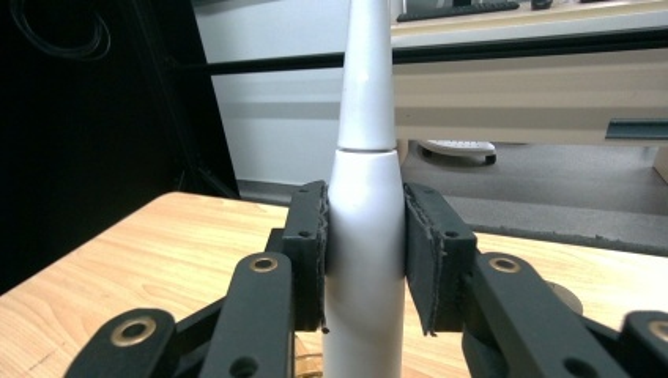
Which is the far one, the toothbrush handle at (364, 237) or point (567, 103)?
point (567, 103)
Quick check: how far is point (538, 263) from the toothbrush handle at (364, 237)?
30 centimetres
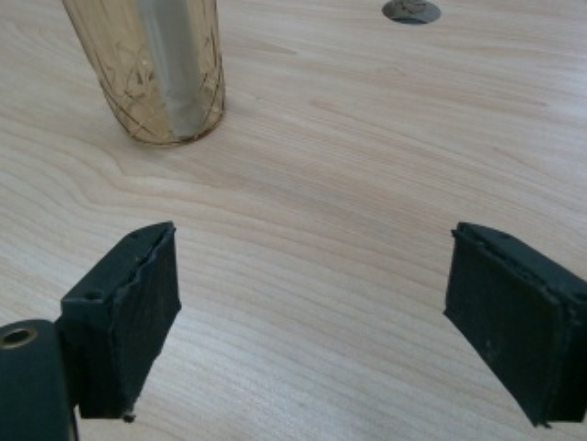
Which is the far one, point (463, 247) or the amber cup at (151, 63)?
the amber cup at (151, 63)
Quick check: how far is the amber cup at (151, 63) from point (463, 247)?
18 centimetres
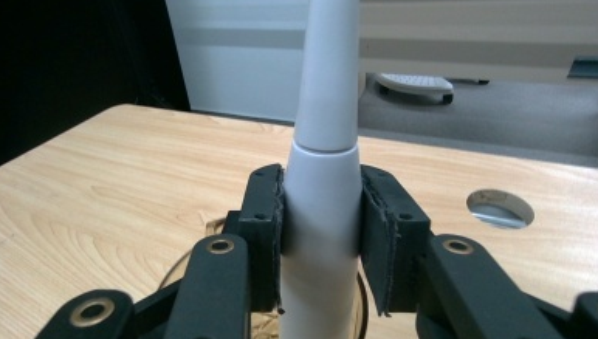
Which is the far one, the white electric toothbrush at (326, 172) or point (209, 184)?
point (209, 184)
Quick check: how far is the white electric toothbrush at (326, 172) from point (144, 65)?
153 centimetres
